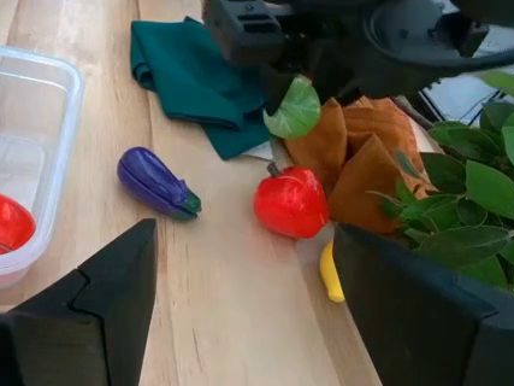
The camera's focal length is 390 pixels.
Which direction, right or left, would a camera pan that heads away from the purple eggplant?
right
With x counting up from the image's left edge, would assigning the red pepper at (293, 203)'s x to the purple eggplant by mistake give an x that is too large or too small?
too large
